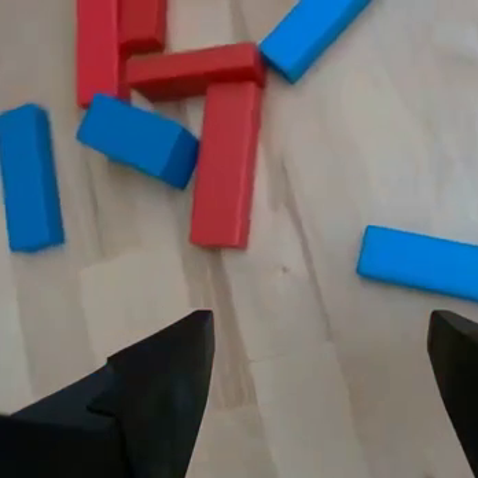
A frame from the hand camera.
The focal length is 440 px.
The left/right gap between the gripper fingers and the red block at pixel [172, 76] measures 7 centimeters left.
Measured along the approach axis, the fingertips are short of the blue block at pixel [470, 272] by 8 centimeters.
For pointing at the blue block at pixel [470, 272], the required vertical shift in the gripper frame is down.
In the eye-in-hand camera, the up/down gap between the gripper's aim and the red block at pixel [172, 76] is 6 centimeters up.
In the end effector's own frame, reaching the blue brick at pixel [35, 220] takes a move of 16 centimeters left, 2 centimeters down and 16 centimeters forward.
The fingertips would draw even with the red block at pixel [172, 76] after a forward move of 16 centimeters.
